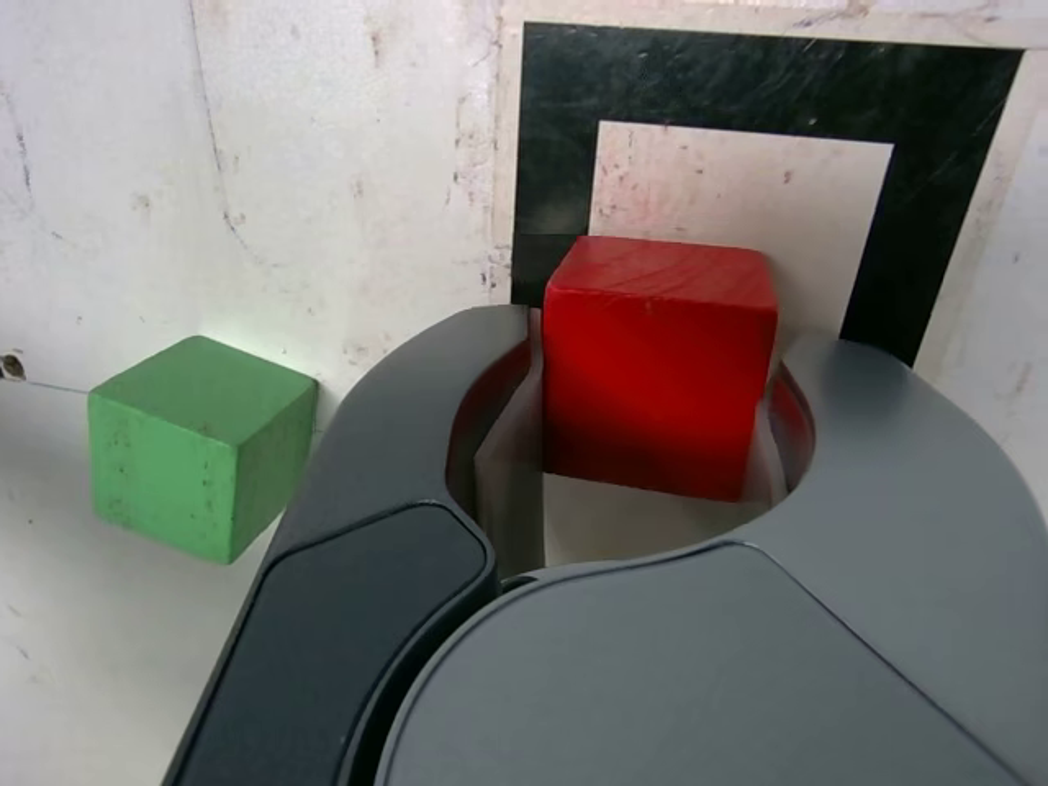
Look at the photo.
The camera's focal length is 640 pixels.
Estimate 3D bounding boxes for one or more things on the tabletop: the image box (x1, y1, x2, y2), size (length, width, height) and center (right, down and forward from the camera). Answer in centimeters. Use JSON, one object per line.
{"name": "green cube", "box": [88, 336, 318, 563], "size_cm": [4.5, 4.1, 4.1], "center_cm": [-8.3, 1.4, 17.5]}

